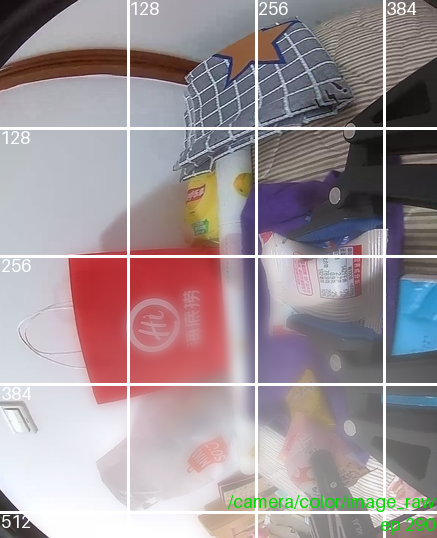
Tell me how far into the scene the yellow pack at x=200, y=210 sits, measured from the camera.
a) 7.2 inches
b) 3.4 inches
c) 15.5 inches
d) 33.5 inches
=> c) 15.5 inches
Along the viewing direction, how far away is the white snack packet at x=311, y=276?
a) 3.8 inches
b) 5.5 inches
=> a) 3.8 inches
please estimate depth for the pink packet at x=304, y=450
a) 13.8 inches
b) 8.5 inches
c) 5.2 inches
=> c) 5.2 inches
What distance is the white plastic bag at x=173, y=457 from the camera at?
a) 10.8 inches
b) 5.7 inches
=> a) 10.8 inches
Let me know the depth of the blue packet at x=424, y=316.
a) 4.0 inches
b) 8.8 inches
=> a) 4.0 inches
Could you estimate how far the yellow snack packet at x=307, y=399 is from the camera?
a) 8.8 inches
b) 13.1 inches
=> a) 8.8 inches
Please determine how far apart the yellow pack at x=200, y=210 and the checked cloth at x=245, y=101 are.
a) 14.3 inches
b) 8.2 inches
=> b) 8.2 inches
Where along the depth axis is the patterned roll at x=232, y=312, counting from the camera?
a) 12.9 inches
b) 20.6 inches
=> a) 12.9 inches
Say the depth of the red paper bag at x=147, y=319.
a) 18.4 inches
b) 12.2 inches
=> b) 12.2 inches
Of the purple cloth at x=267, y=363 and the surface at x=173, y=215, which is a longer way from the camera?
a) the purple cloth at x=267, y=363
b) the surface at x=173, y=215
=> b) the surface at x=173, y=215
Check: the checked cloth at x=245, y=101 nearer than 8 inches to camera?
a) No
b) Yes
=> a) No
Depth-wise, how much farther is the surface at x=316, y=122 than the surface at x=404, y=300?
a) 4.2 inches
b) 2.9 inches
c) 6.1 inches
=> a) 4.2 inches
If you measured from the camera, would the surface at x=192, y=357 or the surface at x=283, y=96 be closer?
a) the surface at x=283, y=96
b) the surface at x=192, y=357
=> a) the surface at x=283, y=96
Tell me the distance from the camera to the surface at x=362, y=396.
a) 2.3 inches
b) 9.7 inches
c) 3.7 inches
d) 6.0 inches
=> a) 2.3 inches
